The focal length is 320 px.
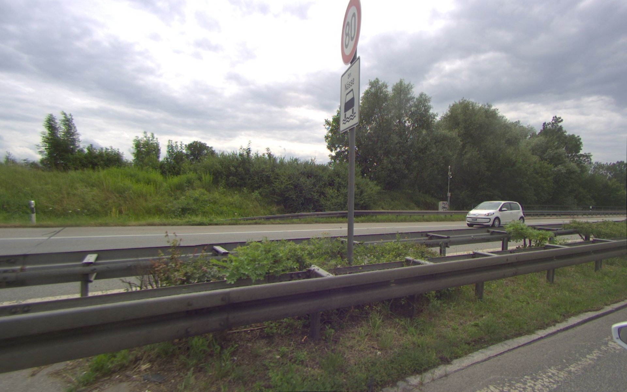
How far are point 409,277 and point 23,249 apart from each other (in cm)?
891

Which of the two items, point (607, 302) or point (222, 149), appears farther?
point (222, 149)

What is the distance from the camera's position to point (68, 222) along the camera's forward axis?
1291 centimetres

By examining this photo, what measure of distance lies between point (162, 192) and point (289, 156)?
36.7 ft

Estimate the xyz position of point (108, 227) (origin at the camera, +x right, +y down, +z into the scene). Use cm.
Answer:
(-797, 107, 1233)

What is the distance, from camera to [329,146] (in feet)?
121

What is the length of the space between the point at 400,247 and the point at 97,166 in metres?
21.7

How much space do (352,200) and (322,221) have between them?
677 centimetres

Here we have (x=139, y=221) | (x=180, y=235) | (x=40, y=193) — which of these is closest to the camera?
(x=180, y=235)

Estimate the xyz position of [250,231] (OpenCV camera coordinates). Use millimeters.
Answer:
(-2513, 1226, 12449)

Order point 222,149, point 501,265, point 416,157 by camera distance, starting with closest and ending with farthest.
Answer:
point 501,265
point 222,149
point 416,157

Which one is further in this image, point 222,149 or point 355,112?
point 222,149

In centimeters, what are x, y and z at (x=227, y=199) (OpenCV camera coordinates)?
(-589, 8, 2145)

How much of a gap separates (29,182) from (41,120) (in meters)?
5.64

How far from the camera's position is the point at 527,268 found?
445 centimetres

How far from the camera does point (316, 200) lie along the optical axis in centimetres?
2415

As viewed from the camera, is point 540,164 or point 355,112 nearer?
point 355,112

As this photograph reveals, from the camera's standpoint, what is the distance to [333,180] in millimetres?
26311

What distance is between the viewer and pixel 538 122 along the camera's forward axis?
67738mm

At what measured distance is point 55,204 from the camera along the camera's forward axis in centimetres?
1608

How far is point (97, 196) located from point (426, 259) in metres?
18.5

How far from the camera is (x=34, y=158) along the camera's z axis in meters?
20.6

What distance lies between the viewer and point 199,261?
351 cm
